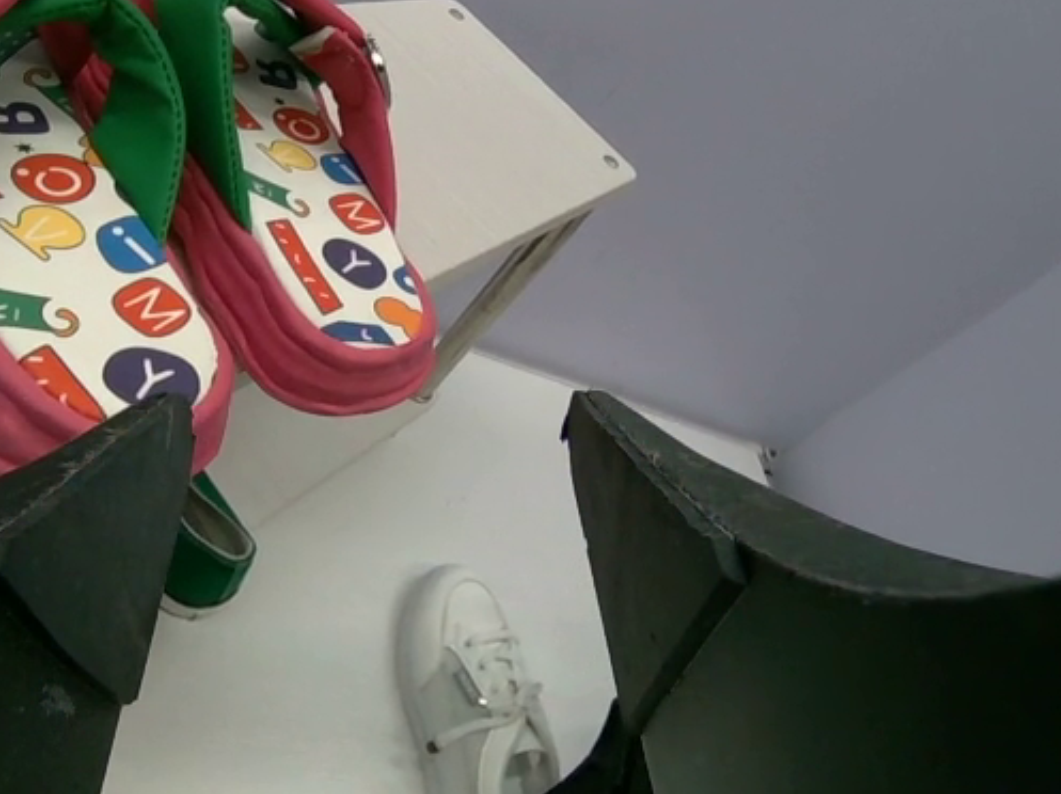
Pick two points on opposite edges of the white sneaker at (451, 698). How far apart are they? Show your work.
Physical span ≈ 9.2 cm
Endpoints: (407, 710), (529, 678)
Apparent span = √((529 - 407)² + (710 - 678)²) = 126 px
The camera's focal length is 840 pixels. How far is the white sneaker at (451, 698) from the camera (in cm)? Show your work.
Distance = focal length × physical span / apparent span = 840 × 9.2 / 126 = 61.3 cm
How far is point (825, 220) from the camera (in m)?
0.800
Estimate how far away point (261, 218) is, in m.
0.294
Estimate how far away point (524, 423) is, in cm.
88.2
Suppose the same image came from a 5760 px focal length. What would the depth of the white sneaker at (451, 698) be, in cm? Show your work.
Distance = focal length × physical span / apparent span = 5760 × 9.2 / 126 = 420.6 cm
